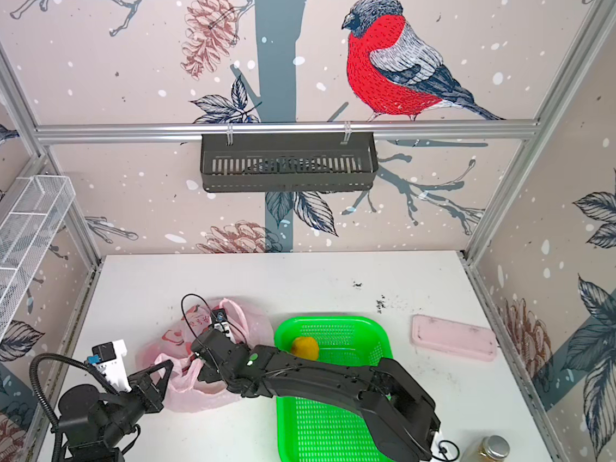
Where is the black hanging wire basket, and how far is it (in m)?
(230, 162), 0.974 m
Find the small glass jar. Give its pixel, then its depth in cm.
(489, 456), 75.3 cm
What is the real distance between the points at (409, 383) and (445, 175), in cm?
75.2
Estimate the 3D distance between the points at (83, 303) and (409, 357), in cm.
95.2
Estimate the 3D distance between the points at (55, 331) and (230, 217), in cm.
58.9
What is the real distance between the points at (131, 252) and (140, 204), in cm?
20.9
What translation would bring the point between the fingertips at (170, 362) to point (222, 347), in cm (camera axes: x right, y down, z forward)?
10.6, -3.7, -5.6
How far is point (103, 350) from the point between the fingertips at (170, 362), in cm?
13.6
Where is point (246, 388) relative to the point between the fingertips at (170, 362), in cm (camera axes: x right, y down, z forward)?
15.0, 2.6, -9.8
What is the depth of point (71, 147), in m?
1.015
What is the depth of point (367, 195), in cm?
115.1
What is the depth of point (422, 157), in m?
1.052
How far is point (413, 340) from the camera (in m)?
1.026
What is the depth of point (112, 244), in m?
1.263
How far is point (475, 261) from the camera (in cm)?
128.2
